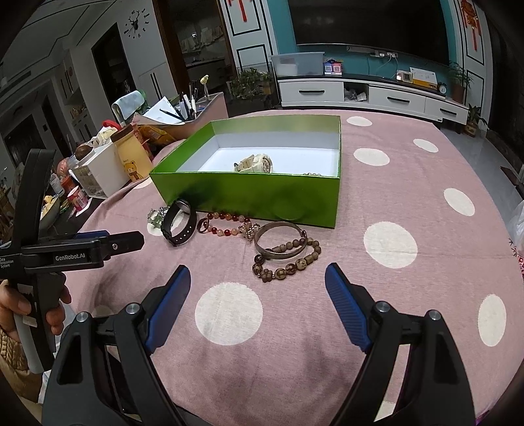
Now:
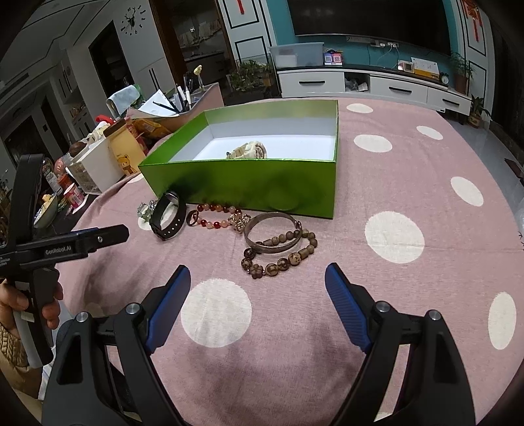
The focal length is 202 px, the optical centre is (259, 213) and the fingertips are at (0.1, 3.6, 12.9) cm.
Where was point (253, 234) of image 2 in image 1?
[262, 241]
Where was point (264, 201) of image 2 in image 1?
[271, 211]
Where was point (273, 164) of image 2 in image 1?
[280, 178]
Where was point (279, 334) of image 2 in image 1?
[288, 331]
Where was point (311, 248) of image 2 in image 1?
[316, 255]
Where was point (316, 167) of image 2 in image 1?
[321, 182]
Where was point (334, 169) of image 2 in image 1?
[338, 184]
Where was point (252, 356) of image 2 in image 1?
[264, 352]
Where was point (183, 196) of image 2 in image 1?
[194, 204]
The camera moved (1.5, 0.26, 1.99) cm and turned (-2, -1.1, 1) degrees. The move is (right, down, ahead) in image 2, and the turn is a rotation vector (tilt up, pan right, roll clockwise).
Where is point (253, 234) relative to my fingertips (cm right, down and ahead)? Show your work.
Match in image 1: (262, 241)
Lens distortion: small
With the camera's turn undone = (262, 241) rotated by (2, 1.1, -1) degrees = (266, 234)
Shift in x = 266 - 253 = 13 px
Pixels from centre = 266 - 259 = 7 px
Depth = (focal length × move right - pixels from centre × move ahead) / shift = (202 × 1.5 - 7 × 1.99) / 13 = (303 - 13.93) / 13 = 289.07 / 13 = 22.2 cm
Right of the camera = (x - centre x) × depth / focal length = (253 - 259) × 22.2 / 202 = -0.7 cm
Down from the camera = (y - centre y) × depth / focal length = (234 - 213) × 22.2 / 202 = 2.3 cm
From the fingertips = (right, down, depth) - fingertips = (-0.7, 2.3, 22.2) - (0.1, 3.6, 12.9) = (-0.8, -1.3, 9.3) cm
Between the fingers? no
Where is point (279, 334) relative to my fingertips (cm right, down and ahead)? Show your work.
Match in image 1: (288, 331)
Lens distortion: too large to triangulate
Depth by eye ≈ 14.4 cm
Right of the camera ≈ 1.6 cm
Down from the camera ≈ 10.0 cm
From the fingertips = (right, down, depth) - fingertips = (1.6, 10.0, 14.4) - (0.1, 3.6, 12.9) = (1.5, 6.4, 1.5) cm
Between the fingers? no
